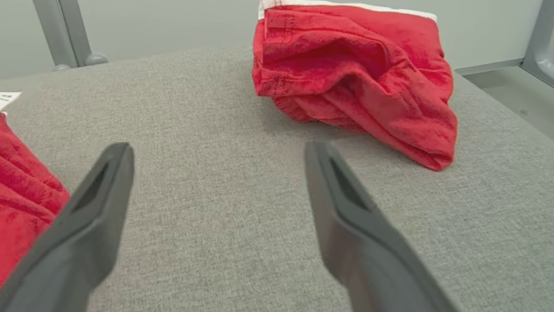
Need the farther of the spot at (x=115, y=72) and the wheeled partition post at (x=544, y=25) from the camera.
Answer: wheeled partition post at (x=544, y=25)
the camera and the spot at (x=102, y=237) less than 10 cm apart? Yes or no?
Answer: Yes.
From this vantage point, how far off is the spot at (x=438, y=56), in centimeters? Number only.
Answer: 34
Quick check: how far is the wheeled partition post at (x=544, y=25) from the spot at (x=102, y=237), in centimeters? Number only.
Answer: 111
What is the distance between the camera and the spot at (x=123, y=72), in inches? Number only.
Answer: 16
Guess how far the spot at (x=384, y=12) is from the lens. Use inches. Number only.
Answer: 14
